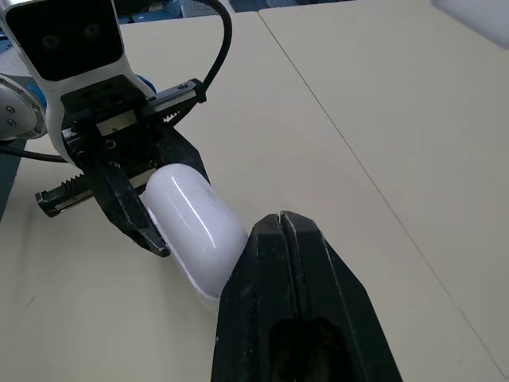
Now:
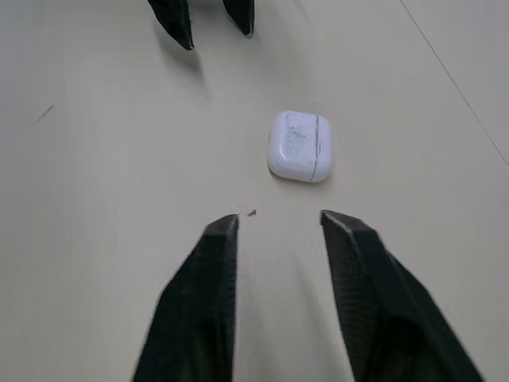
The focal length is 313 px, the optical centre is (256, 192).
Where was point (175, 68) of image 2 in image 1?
[140, 248]
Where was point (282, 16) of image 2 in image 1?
[235, 184]
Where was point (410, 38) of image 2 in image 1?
[350, 186]
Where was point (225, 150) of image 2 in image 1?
[173, 323]
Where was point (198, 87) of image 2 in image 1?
[157, 263]
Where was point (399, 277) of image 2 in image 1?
on the gripper
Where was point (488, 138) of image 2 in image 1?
[426, 279]
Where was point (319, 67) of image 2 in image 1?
hidden
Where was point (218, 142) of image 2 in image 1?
[168, 316]
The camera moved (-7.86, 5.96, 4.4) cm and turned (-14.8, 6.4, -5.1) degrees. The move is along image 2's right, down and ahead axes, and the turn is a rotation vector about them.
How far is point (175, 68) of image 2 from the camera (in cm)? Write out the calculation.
Match in image 1: (140, 248)
Lens distortion: small
With the camera's turn undone = (140, 248) rotated by (14.8, -6.4, 5.1) degrees = (98, 155)
Parallax in y = 155 - 68 = 87 px
Pixels from centre = 155 - 192 = -37 px
Depth = (focal length × move down - pixels from centre × move ahead) / parallax = (313 × 5.96 - (-37) × 4.4) / 87 = (1865.48 - (-162.8)) / 87 = 2028.28 / 87 = 23.3 cm
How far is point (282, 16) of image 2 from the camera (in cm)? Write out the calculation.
Match in image 1: (235, 184)
Lens distortion: small
With the camera's turn undone = (235, 184) rotated by (14.8, -6.4, 5.1) degrees = (202, 96)
Parallax in x = 202 - 282 = -80 px
Pixels from centre = 202 - 256 = -54 px
Depth = (focal length × move right - pixels from centre × move ahead) / parallax = (313 × (-7.86) - (-54) × 4.4) / (-80) = (-2460.18 - (-237.6)) / (-80) = -2222.58 / (-80) = 27.8 cm
